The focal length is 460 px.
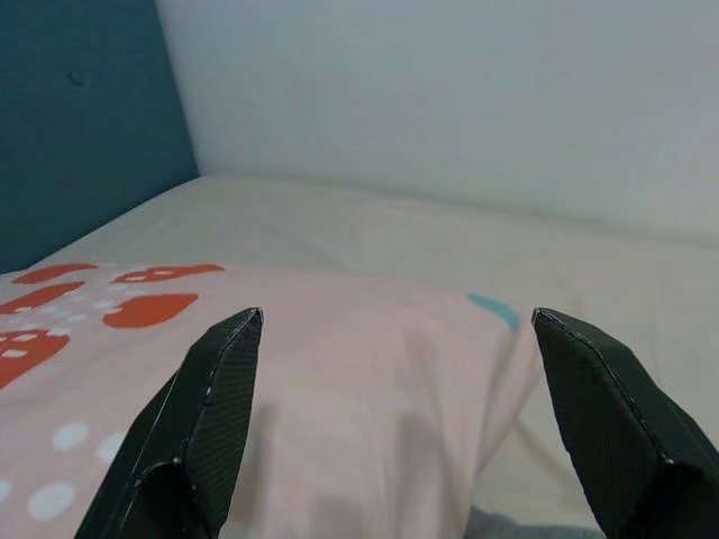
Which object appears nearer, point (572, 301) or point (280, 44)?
point (572, 301)

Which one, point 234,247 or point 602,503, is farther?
point 234,247

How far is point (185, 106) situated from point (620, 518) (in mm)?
1111

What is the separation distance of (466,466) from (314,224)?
68.0cm

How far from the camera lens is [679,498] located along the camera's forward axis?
67mm

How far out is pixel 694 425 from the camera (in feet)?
0.233

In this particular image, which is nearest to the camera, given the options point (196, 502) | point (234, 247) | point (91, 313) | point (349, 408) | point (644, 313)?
point (196, 502)

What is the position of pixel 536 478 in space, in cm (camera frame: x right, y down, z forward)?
(14.2, 17.5, 36.6)

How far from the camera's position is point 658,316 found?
0.547 metres

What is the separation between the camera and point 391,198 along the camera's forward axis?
88.7 cm

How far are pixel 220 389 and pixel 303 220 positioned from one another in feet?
2.576

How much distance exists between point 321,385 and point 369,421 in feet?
0.075

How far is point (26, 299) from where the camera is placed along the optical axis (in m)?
0.316

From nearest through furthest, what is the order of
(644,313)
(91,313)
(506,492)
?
(91,313) → (506,492) → (644,313)

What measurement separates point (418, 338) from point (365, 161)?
0.705 m

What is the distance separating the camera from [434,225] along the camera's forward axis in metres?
0.824

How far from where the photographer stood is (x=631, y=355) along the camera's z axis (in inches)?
3.31

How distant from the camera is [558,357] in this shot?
99 millimetres

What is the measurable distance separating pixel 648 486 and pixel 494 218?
78.8cm

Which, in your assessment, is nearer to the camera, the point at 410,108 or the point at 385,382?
the point at 385,382

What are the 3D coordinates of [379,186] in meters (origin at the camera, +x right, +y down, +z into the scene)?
(0.036, -0.150, 0.898)

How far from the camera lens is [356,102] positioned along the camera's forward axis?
0.844m

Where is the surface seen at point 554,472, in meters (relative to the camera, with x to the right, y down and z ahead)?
(0.157, 0.170, 0.368)
